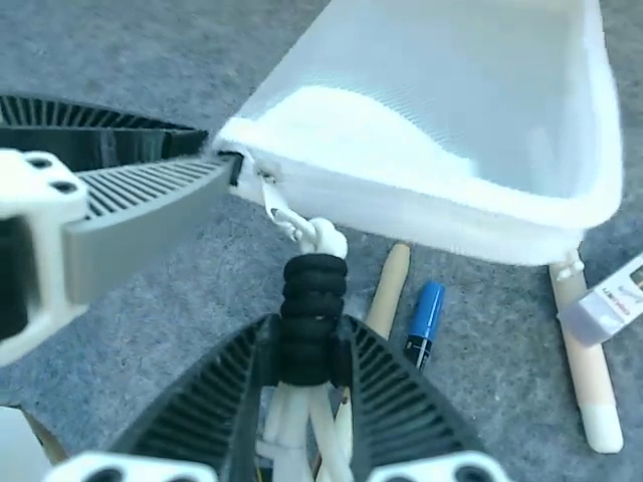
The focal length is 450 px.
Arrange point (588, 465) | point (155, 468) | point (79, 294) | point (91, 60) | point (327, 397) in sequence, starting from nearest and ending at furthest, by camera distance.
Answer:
point (155, 468) → point (79, 294) → point (327, 397) → point (588, 465) → point (91, 60)

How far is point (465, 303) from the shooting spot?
0.19m

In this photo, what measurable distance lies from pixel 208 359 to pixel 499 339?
0.13 metres

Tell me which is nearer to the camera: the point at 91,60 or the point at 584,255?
the point at 584,255

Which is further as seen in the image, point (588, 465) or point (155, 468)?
point (588, 465)

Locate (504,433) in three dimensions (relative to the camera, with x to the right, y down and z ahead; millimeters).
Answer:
(63, 71, 168)

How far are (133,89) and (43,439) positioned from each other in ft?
0.72

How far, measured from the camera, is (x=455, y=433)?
82 mm

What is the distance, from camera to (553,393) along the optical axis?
0.562 ft

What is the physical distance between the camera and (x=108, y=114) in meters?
0.18

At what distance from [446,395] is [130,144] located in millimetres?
153

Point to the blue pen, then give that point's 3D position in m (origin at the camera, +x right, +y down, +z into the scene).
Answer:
(426, 319), at (0.038, 0.032, 0.186)

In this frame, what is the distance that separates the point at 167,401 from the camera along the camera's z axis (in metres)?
0.09

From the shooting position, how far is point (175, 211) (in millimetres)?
116

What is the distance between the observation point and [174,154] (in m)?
0.18

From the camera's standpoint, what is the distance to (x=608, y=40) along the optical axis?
0.25 m

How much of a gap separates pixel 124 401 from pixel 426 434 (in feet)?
0.56

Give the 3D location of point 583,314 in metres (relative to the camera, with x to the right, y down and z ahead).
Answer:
(0.087, 0.026, 0.159)
